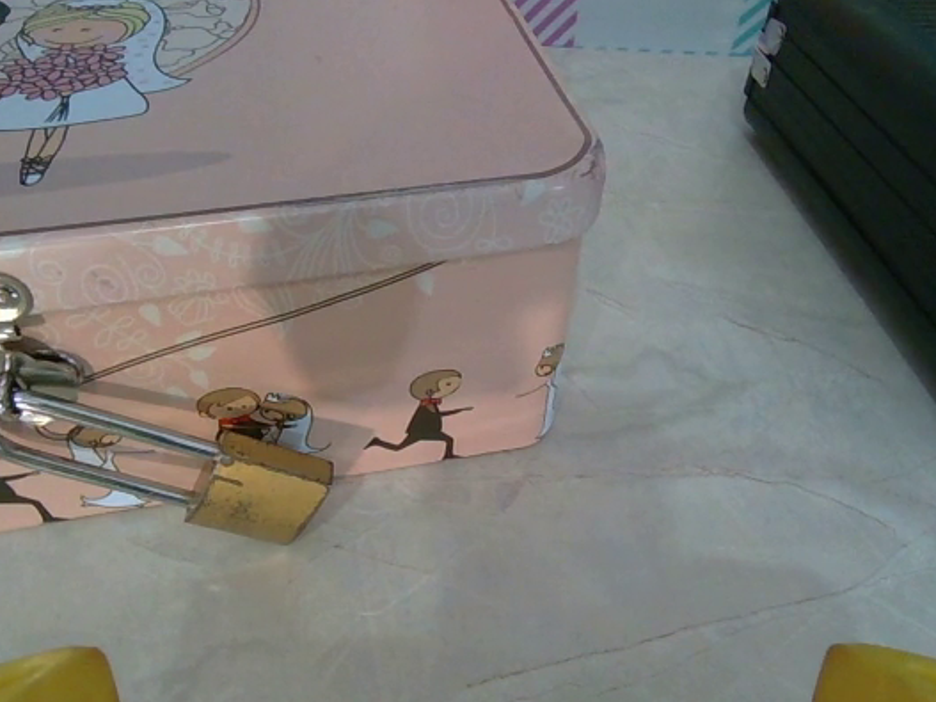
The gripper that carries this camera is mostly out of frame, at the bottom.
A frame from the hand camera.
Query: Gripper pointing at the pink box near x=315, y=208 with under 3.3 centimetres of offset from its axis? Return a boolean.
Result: false
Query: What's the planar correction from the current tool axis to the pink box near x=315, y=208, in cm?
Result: left 2.6 centimetres / up 5.2 centimetres
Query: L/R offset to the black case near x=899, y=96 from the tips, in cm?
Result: right 13.7 centimetres
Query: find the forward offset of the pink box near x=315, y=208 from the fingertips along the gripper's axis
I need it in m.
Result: 0.062 metres
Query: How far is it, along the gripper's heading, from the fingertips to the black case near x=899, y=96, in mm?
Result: 169 millimetres
